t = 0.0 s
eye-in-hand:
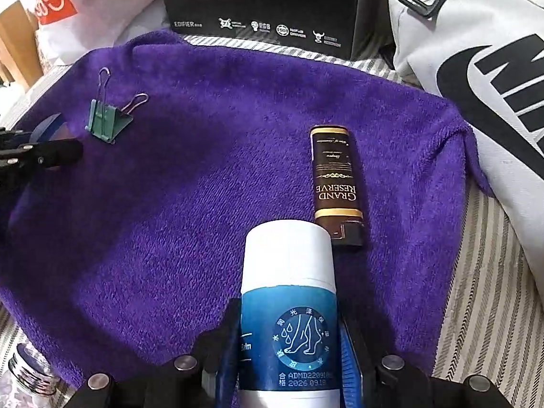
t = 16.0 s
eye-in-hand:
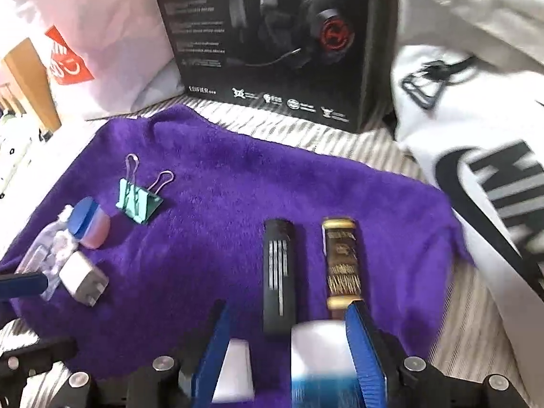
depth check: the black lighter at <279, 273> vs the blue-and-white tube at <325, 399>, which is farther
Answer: black lighter
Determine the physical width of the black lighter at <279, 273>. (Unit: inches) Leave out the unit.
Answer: 0.8
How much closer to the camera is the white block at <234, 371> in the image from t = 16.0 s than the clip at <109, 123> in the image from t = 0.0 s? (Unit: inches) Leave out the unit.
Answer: 1.2
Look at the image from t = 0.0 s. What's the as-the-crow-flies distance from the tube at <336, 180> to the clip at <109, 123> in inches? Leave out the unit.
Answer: 6.5
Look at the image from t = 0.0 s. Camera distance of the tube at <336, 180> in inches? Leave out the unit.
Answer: 5.7
